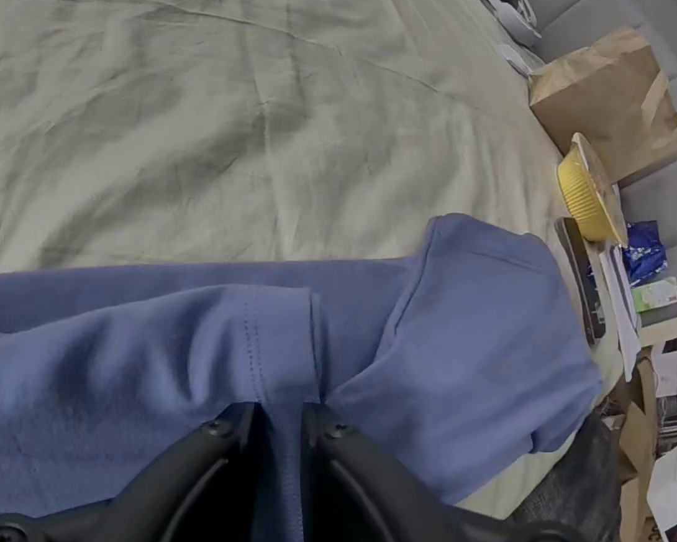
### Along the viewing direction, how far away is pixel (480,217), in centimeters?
27.2

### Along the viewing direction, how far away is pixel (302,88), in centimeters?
20.1

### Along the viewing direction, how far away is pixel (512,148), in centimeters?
37.9

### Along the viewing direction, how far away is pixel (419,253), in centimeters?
19.6

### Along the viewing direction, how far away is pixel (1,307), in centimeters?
8.4

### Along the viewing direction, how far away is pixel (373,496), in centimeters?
6.6

